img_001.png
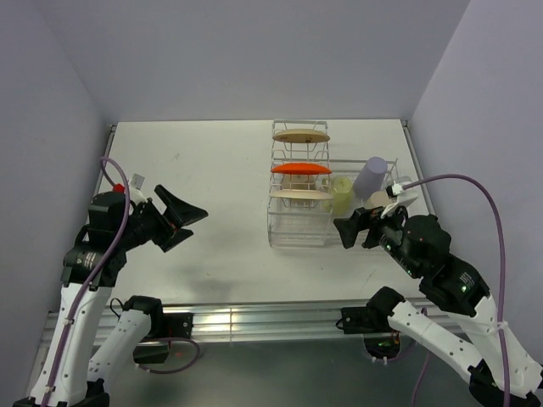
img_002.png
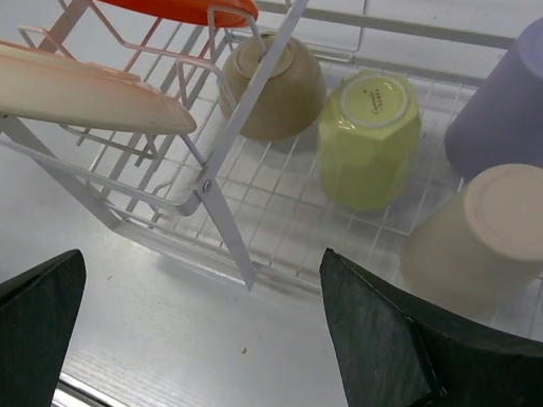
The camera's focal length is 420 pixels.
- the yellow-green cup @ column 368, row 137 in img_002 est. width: 75 mm
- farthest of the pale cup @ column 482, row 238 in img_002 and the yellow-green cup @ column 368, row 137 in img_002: the yellow-green cup
